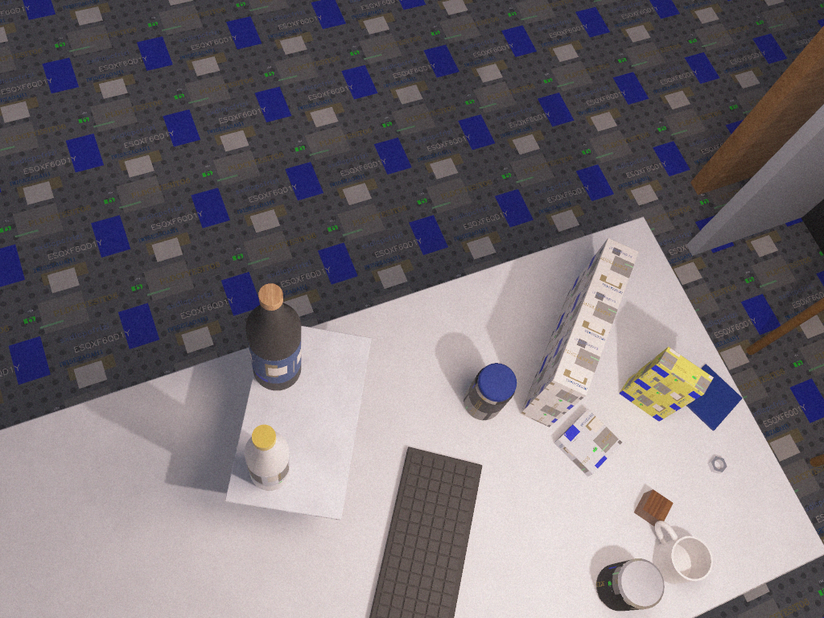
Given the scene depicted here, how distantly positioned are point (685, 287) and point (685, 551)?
1416mm

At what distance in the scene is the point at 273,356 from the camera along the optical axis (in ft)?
3.708

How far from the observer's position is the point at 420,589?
4.250ft

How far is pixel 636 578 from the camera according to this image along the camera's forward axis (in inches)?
49.28

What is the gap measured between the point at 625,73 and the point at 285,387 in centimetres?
215.6

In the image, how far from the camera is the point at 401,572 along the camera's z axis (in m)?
1.301

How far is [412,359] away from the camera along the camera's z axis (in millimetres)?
1455

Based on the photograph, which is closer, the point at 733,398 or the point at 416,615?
the point at 416,615

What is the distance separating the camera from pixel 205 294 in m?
2.437

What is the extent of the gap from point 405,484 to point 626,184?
174.5 centimetres

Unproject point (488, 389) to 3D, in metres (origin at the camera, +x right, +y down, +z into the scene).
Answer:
(0.123, 0.129, 1.315)

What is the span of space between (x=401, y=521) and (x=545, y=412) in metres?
0.302

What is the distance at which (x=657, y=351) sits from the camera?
59.87 inches

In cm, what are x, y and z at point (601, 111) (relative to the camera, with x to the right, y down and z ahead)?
(66.4, -69.2, 287.0)

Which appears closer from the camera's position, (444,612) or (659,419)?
(444,612)

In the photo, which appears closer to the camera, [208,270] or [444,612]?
[444,612]

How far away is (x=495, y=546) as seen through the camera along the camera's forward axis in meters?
1.351

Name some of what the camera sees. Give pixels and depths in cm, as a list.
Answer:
- mug (685,557): 138.0 cm
- jar (490,391): 131.4 cm
